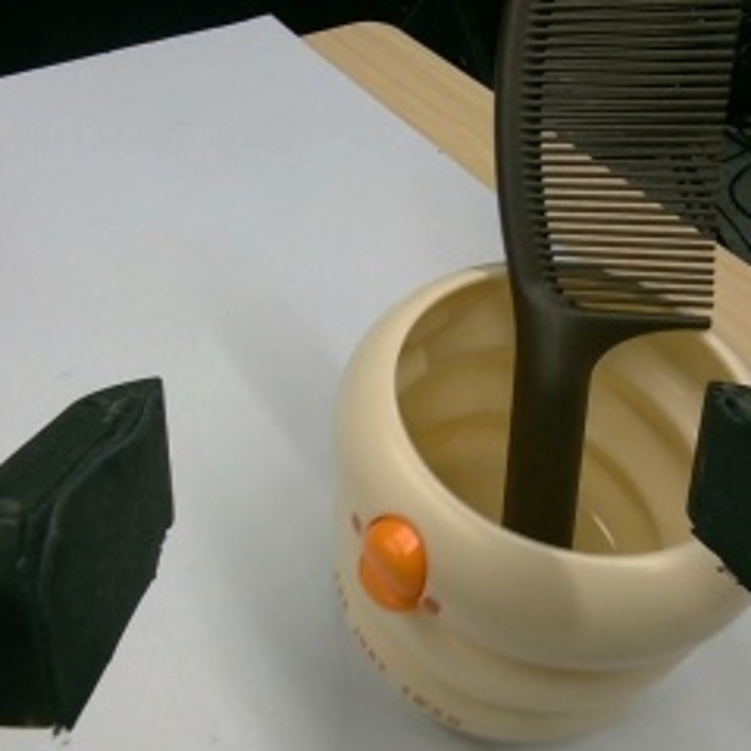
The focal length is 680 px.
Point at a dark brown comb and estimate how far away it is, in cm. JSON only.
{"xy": [602, 204], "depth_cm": 15.6}
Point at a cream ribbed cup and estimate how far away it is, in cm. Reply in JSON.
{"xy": [533, 605], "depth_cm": 12.4}
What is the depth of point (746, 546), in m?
0.083
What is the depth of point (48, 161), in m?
0.362
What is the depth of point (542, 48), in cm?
14.8
